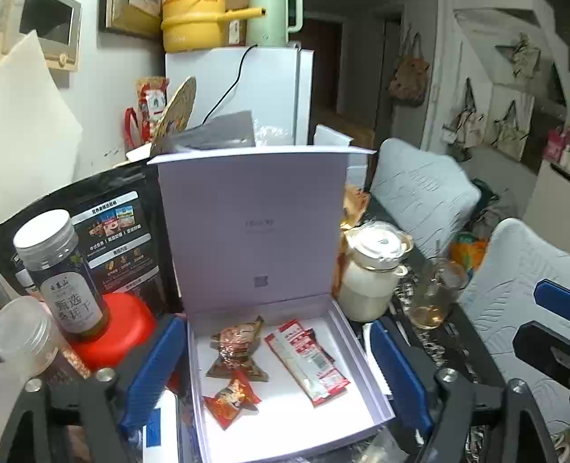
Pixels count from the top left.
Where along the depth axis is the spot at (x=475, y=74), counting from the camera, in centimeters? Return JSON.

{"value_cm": 147.1}

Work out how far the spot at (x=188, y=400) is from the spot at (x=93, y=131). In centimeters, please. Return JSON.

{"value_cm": 58.3}

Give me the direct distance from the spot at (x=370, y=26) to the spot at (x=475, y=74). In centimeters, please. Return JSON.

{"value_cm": 168.5}

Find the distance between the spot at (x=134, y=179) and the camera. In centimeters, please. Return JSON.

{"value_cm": 28.5}

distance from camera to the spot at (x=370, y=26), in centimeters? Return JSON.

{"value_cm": 251.6}

